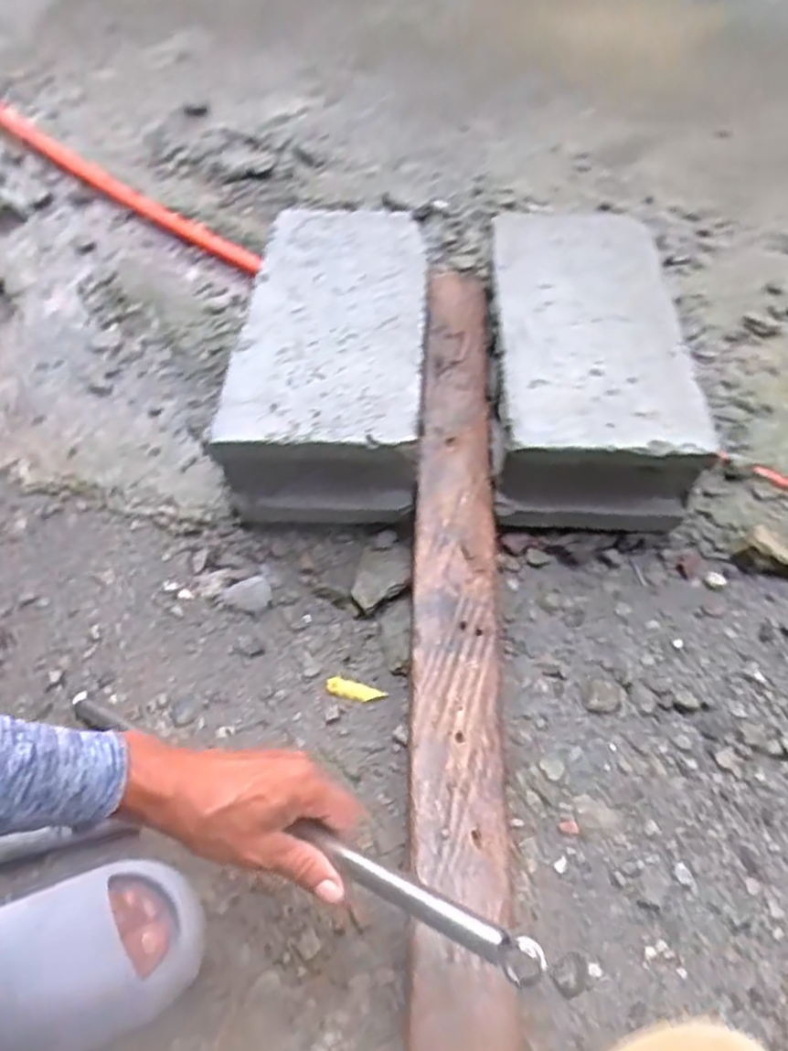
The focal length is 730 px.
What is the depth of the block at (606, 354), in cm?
83.4
